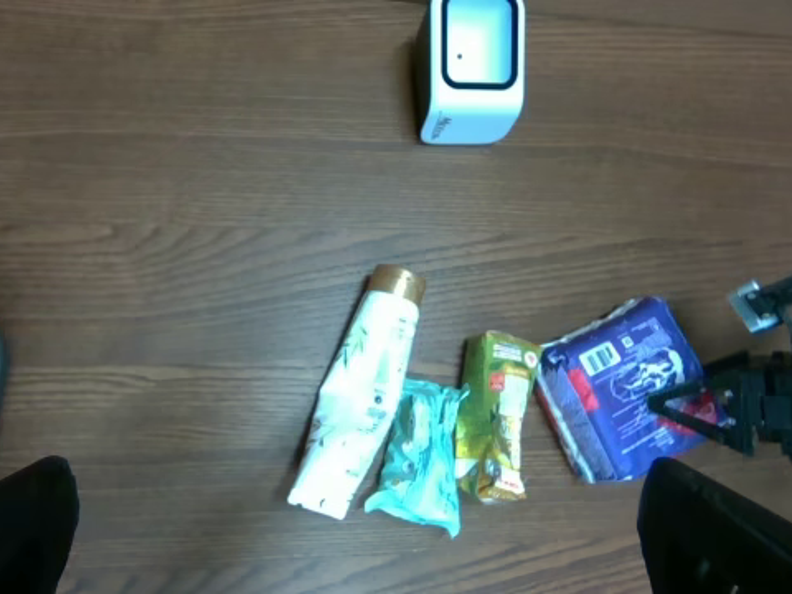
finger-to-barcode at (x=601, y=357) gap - 41.5 cm
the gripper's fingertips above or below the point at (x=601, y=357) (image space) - Below
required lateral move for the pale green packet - Right
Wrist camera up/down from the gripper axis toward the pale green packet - Down
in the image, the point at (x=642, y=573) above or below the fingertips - Below
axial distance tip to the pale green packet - 24.1 cm
